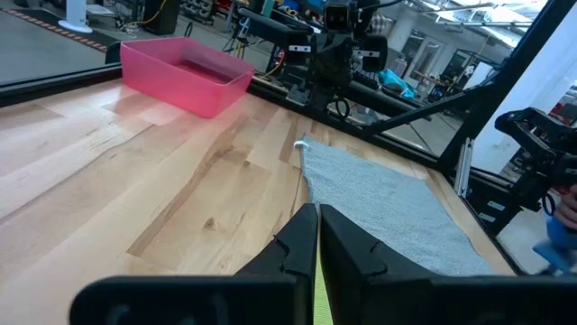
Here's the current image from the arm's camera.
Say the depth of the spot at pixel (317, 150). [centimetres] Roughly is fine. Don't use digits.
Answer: fifty-one centimetres
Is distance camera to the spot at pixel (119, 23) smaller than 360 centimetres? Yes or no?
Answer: yes
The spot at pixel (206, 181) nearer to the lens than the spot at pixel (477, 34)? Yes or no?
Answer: yes
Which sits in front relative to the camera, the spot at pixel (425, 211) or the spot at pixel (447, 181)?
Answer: the spot at pixel (425, 211)
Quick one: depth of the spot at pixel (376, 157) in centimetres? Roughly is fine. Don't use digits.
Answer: fifty-eight centimetres
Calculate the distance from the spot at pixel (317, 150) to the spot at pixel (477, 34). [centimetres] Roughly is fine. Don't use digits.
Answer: three hundred twenty-three centimetres
